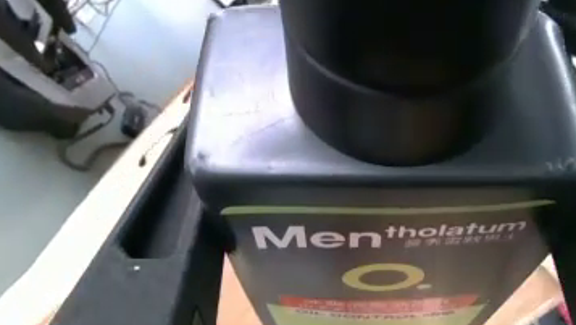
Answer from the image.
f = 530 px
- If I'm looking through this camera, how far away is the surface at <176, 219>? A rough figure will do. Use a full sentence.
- From where the picture was taken, the surface at <176, 219> is about 3 inches away.
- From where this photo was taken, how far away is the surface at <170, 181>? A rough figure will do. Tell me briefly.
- The scene depth at the surface at <170, 181> is 4 inches.
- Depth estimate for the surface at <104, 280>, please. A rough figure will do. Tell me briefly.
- The surface at <104, 280> is at a depth of 3 inches.
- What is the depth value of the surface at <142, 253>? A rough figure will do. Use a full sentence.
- In this image, the depth of the surface at <142, 253> is roughly 3 inches.
